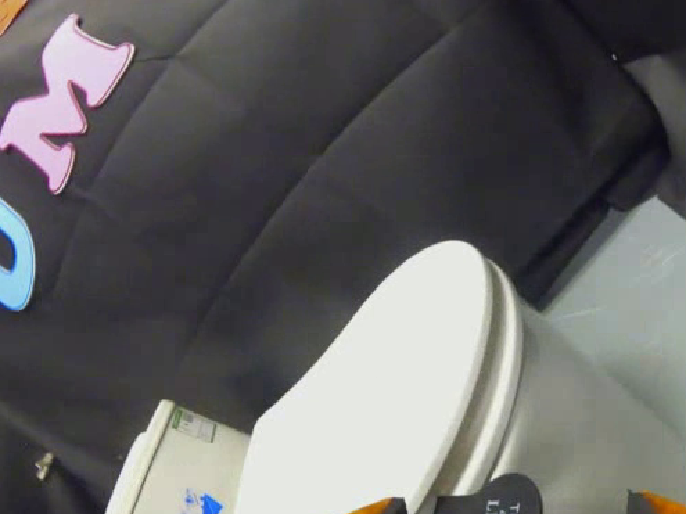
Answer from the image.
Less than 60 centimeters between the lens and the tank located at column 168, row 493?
yes
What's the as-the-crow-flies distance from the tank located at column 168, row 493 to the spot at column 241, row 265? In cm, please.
about 47.7 centimeters
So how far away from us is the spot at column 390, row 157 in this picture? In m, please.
about 0.729 meters
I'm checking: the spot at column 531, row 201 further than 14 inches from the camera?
yes
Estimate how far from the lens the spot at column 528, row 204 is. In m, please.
about 0.738 meters
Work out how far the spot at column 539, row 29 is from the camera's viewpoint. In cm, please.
about 61.9 centimeters
